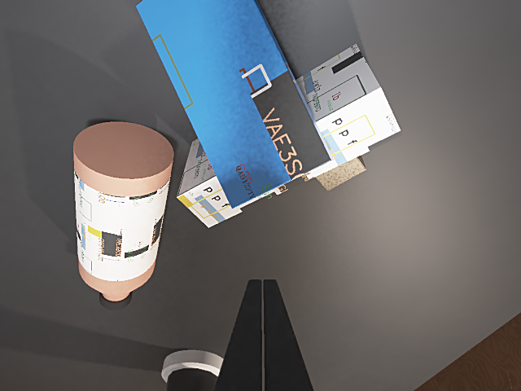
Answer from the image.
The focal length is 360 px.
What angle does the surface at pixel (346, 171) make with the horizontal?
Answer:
0 degrees
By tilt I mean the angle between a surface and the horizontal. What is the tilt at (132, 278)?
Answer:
35 degrees
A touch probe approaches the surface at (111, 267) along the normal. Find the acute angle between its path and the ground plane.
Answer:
84 degrees
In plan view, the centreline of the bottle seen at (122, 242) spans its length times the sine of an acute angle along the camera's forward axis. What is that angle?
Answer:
73 degrees
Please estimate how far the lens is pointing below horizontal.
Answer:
49 degrees
